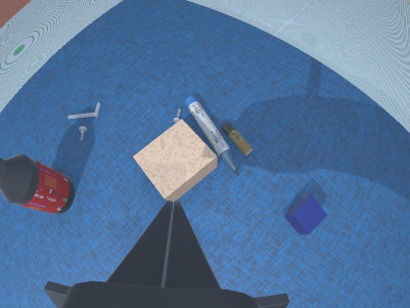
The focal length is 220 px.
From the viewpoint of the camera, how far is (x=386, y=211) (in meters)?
0.256

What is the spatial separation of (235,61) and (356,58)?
180.9 centimetres

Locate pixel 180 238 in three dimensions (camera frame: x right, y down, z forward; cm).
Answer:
(-1.3, 4.7, 11.9)

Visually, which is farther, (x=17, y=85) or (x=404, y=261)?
(x=17, y=85)

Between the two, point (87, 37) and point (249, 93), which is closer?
point (249, 93)

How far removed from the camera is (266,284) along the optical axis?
238mm

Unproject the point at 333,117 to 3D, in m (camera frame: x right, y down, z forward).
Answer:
(0.206, -0.057, 0.313)

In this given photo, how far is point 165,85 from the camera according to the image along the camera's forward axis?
346 millimetres

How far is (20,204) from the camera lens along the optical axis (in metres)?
0.198

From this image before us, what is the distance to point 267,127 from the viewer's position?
31.1 centimetres

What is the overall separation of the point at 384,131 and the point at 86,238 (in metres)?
0.504

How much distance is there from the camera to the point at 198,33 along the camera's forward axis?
1.277ft

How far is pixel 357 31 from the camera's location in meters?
1.627

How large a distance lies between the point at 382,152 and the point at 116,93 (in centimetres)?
45.9

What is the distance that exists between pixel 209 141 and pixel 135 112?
12.8cm

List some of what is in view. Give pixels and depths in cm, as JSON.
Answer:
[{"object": "marker", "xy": [211, 131], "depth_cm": 29.3}, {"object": "bottle", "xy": [31, 183], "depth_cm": 19.8}, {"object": "hex key", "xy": [87, 115], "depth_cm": 32.8}, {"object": "battery", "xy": [237, 138], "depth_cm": 29.2}, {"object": "block", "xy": [306, 215], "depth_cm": 23.4}, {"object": "box", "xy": [176, 161], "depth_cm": 25.4}]

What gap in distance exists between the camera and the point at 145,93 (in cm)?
34.3

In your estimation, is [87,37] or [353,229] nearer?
[353,229]
